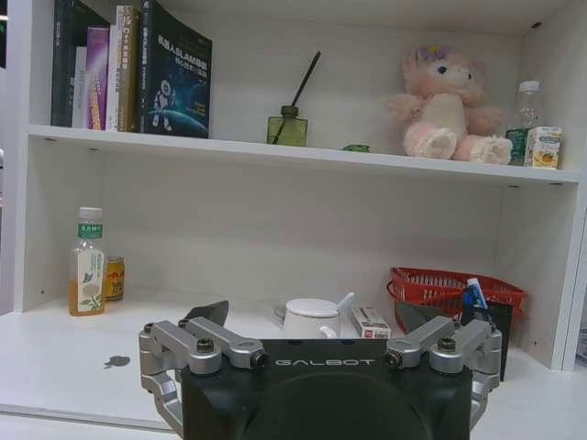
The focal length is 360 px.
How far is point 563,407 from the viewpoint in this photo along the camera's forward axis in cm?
50.0

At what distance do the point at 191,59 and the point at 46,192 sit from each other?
394 mm

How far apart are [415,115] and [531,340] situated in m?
0.49

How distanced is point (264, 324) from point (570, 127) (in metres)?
0.66

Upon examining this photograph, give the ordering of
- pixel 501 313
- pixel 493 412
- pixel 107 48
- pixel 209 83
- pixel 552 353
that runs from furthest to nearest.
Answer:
1. pixel 209 83
2. pixel 107 48
3. pixel 552 353
4. pixel 501 313
5. pixel 493 412

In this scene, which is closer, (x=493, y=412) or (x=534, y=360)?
(x=493, y=412)

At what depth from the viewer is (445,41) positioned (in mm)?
800

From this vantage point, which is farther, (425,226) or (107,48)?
(425,226)

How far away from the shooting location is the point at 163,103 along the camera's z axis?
27.61 inches

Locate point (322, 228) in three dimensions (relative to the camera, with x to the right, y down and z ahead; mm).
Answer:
(63, 6, 851)

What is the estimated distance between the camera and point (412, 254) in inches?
33.40

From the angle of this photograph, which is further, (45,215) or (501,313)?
(45,215)

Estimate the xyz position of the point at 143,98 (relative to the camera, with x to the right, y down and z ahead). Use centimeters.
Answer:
(-27.9, -23.5, 66.0)

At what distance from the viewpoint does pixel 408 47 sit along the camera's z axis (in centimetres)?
81.0

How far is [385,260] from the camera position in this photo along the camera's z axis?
2.794 ft

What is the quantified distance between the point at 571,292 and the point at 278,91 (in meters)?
0.70

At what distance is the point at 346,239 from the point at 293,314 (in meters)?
0.36

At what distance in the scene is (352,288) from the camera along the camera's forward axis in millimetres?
859

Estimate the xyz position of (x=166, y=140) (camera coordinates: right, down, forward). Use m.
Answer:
(-0.214, -0.142, 0.597)

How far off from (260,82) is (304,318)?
0.57 metres

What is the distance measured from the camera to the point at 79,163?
76.9cm

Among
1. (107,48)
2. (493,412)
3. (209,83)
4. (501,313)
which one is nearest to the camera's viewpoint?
(493,412)

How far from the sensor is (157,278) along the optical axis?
878 mm
